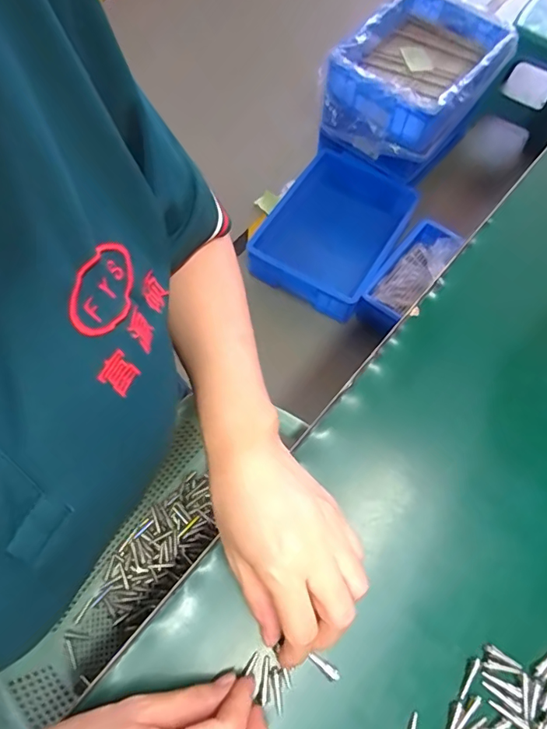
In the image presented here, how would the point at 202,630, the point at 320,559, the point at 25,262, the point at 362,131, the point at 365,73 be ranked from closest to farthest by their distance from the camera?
the point at 25,262
the point at 320,559
the point at 202,630
the point at 365,73
the point at 362,131

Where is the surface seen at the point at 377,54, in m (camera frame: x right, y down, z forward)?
(0.238, -0.709, 1.145)

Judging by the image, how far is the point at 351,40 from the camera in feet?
3.548

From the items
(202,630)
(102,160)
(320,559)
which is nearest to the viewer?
(102,160)

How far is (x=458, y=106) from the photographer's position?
3.504 ft

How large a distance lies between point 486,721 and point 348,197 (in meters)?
1.202

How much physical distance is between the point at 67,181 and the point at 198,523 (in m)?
0.333

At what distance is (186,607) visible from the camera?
30.5 centimetres

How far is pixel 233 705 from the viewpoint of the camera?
25.9 centimetres

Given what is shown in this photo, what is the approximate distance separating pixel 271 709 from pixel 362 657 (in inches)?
2.52

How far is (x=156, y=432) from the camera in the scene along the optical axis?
0.247m

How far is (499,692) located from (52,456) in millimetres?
292

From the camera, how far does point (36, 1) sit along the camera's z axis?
0.625ft

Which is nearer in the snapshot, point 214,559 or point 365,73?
point 214,559

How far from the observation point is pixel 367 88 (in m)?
1.073

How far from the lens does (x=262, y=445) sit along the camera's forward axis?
0.999 feet

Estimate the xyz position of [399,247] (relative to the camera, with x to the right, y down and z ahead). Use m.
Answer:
(0.297, -0.275, 1.172)

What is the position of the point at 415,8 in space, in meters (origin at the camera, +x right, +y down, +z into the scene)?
(0.330, -0.825, 1.165)

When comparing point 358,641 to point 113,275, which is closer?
point 113,275

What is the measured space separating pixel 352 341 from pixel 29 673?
36.62 inches

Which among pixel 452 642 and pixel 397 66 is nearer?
pixel 452 642

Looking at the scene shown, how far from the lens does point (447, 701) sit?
293mm

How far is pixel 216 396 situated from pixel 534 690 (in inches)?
10.38
